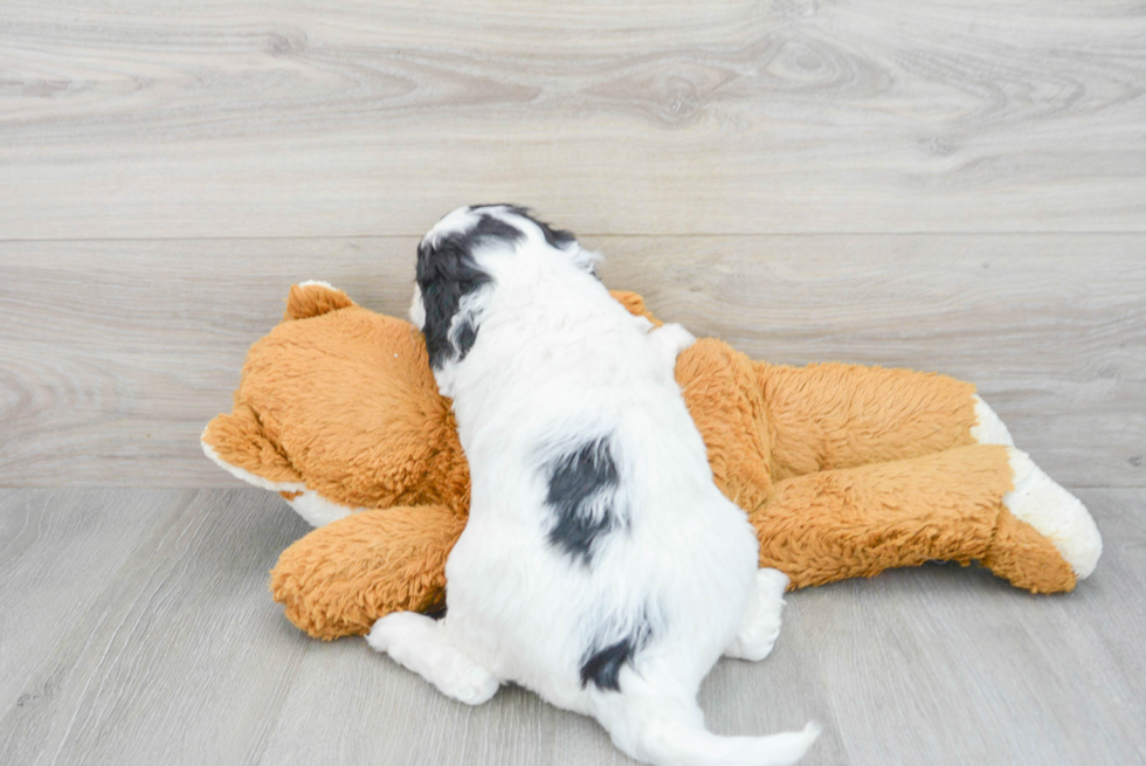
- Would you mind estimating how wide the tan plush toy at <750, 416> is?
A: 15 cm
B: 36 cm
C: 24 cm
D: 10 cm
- C
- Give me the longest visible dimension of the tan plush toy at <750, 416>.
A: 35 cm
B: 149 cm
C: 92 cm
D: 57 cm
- D
